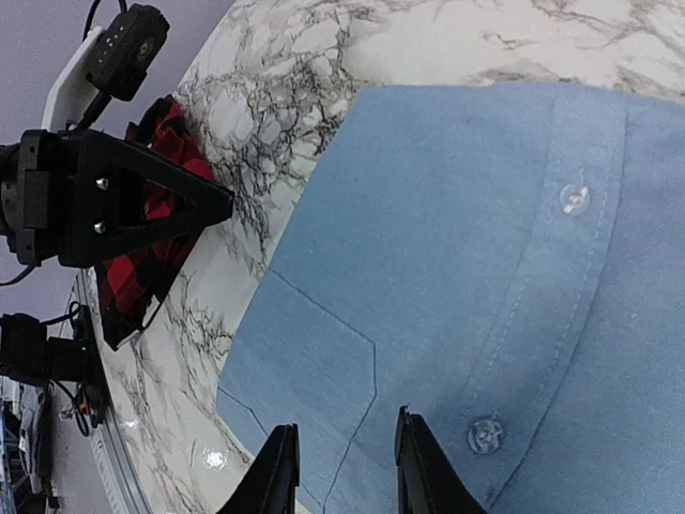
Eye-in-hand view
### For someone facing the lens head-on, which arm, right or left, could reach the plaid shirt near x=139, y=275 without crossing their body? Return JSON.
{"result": "right"}

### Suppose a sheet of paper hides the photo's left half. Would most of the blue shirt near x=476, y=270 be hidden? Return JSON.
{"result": "no"}

